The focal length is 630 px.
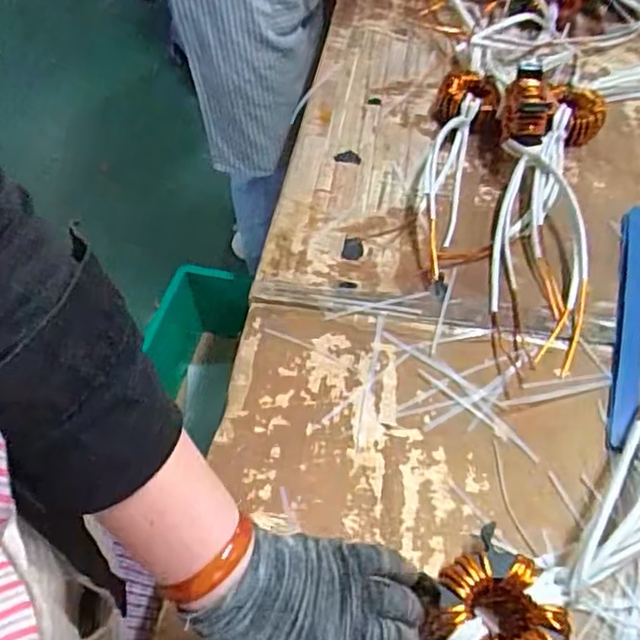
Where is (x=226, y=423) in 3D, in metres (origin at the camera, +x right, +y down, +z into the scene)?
(-0.085, 0.094, 0.572)

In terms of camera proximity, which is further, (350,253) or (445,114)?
(445,114)

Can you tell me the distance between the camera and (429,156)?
0.79 m

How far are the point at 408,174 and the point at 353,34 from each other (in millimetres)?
350

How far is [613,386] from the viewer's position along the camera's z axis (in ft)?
1.92

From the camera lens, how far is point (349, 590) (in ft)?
1.20

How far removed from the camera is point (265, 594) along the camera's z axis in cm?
34.4

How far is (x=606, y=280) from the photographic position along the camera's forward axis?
0.67m

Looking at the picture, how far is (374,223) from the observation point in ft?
2.35

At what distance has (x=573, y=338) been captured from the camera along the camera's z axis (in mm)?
617

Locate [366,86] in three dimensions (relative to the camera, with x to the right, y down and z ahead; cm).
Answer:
(6.7, -33.5, 90.2)

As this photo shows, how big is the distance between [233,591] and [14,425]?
14.2 centimetres

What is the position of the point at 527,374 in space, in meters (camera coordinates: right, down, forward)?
(0.194, 0.051, 0.589)

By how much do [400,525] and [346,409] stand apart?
11.5 cm

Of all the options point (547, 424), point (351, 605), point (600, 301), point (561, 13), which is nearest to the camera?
point (351, 605)

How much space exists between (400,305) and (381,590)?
0.33 m

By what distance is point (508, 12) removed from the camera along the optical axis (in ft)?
3.08

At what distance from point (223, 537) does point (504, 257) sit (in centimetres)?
46.5

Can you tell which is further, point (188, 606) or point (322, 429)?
point (322, 429)

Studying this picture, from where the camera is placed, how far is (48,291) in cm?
28.2

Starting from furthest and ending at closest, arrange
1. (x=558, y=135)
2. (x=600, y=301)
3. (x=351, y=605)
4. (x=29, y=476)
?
(x=558, y=135) > (x=600, y=301) > (x=351, y=605) > (x=29, y=476)

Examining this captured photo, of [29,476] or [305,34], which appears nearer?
[29,476]

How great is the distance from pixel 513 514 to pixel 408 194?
0.39 metres
